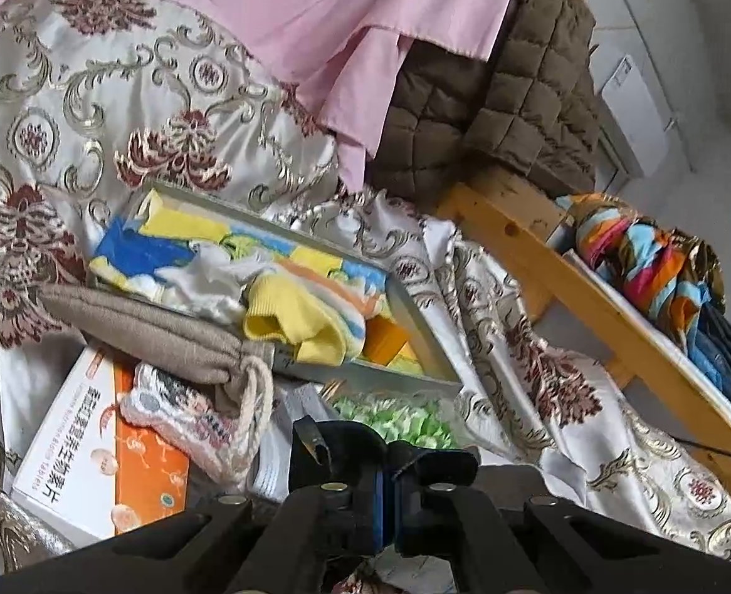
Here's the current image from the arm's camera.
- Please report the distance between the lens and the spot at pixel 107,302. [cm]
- About 21.9 centimetres.
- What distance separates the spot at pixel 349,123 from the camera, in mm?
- About 825 millimetres.
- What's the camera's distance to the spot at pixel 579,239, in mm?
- About 767 millimetres.
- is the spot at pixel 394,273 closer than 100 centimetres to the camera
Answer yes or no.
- Yes.
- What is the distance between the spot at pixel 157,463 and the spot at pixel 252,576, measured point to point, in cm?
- About 16.3 centimetres.
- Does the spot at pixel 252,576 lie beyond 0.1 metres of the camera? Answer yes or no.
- No.
